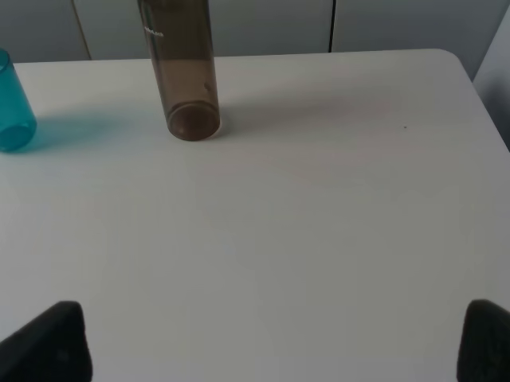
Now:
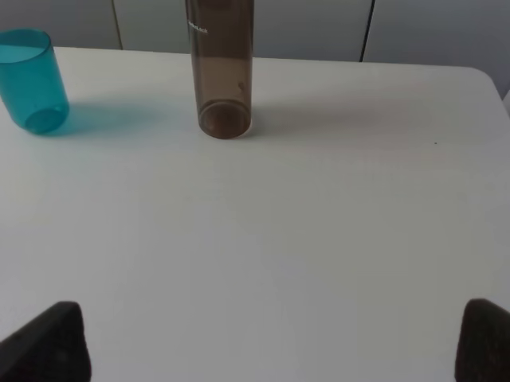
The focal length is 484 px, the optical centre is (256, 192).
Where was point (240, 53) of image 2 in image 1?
[200, 54]
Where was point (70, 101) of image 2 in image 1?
[37, 116]
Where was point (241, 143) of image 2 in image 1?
[213, 144]
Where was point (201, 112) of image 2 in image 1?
[169, 116]
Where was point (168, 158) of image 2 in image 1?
[140, 165]
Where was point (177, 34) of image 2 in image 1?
[144, 40]
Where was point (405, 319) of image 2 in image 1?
[384, 304]
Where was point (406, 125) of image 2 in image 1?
[376, 111]
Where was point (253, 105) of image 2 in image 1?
[221, 104]
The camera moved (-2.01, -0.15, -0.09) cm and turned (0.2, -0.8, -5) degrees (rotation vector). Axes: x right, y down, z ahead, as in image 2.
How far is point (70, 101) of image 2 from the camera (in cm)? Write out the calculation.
Match in image 1: (37, 116)
Lens distortion: small
With the camera's turn undone = (37, 116) rotated by (-0.2, 0.8, 5) degrees = (53, 100)
Disparity in x = 53 - 70 = -17 px
Pixels from centre = 53 - 256 = -203 px
Depth = (focal length · move right - pixels from centre · move ahead) / disparity = (484 · (-2.01) - (-203) · (-0.09)) / (-17) = (-972.84 - 18.27) / (-17) = -991.11 / (-17) = 58.3 cm
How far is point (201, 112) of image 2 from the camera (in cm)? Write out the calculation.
Match in image 1: (169, 116)
Lens distortion: small
With the camera's turn undone = (169, 116) rotated by (-0.2, 0.8, 5) degrees = (183, 111)
Disparity in x = 183 - 201 = -18 px
Pixels from centre = 183 - 256 = -73 px
Depth = (focal length · move right - pixels from centre · move ahead) / disparity = (484 · (-2.01) - (-73) · (-0.09)) / (-18) = (-972.84 - 6.57) / (-18) = -979.41 / (-18) = 54.4 cm
